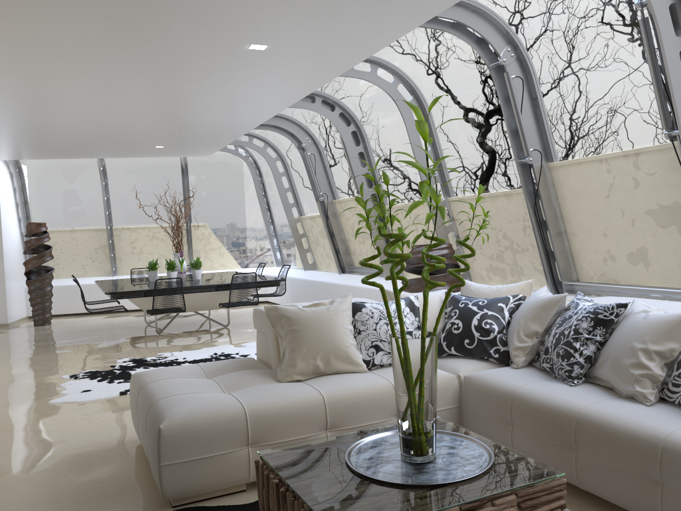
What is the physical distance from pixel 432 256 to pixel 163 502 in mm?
1958

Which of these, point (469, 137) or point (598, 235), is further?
point (469, 137)

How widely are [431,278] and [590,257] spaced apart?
1.42 metres

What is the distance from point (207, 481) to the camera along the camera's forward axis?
305cm

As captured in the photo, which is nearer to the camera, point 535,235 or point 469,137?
point 535,235

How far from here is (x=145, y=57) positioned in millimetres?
4864

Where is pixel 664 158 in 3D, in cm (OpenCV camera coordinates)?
(235, -70, 427)

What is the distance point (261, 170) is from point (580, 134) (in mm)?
8069

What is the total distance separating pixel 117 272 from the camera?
12242 mm

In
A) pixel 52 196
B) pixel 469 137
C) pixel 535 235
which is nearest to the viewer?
pixel 535 235

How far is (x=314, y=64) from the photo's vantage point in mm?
5288

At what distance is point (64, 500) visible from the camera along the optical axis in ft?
10.5

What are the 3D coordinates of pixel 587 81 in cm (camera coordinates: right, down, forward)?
(197, -138, 469)

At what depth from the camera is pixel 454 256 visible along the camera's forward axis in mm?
2424

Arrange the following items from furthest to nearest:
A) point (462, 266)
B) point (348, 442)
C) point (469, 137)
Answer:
1. point (462, 266)
2. point (469, 137)
3. point (348, 442)

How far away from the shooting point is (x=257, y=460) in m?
2.62

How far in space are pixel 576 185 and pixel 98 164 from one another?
356 inches

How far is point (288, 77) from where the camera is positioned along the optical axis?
18.6 feet

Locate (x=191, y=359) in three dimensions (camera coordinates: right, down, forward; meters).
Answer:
(-1.72, 1.20, 6.79)

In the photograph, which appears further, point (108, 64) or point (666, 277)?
point (108, 64)

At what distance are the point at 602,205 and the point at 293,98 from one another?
3418mm

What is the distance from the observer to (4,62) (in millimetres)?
4837

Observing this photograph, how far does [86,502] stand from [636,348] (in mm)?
2986
